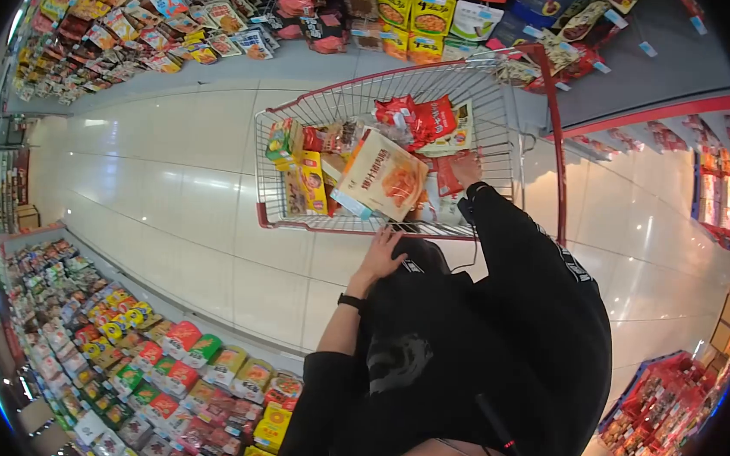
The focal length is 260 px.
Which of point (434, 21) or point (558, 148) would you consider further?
point (434, 21)

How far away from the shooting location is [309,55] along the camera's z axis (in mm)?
1337

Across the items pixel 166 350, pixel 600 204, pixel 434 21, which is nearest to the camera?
pixel 434 21

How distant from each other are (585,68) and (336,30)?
3.929 feet

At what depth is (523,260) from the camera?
34.6 cm

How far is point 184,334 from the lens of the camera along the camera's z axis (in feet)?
5.425

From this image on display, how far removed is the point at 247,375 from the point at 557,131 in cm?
216.4

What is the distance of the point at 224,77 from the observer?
4.953 ft

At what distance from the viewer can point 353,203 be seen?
883 millimetres

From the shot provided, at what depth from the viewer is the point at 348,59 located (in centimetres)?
130.3

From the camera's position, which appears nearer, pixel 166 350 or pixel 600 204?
pixel 600 204

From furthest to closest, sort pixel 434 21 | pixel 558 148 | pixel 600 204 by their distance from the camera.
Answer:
1. pixel 600 204
2. pixel 434 21
3. pixel 558 148

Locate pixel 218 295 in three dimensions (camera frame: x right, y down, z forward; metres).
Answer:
(-1.220, 0.571, 1.915)

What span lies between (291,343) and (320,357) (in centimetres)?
165.2

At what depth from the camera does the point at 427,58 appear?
1134mm

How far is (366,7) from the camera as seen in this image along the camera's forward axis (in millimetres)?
819

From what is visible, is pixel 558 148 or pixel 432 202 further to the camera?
pixel 432 202

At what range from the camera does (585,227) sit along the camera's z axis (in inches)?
53.00

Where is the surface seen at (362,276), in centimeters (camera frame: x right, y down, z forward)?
(-0.4, 10.8, 58.8)

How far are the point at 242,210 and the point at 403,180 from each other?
1.327 m

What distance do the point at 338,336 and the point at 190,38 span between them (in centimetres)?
197.5

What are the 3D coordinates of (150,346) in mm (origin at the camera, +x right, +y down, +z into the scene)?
(-1771, 1013, 1478)

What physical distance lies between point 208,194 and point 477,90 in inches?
75.80
